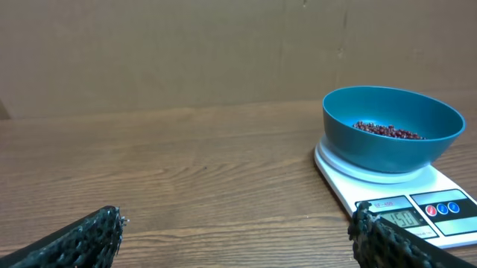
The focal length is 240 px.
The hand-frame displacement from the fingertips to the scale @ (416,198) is 220mm right, 130mm down and 163mm forward.
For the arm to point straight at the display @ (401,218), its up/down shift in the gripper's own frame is 137mm down.
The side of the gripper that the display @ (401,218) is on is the right.
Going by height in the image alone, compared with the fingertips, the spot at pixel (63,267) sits lower.
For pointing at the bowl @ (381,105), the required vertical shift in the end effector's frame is down.
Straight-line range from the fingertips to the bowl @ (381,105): 396mm.
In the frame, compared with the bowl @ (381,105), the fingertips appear lower.
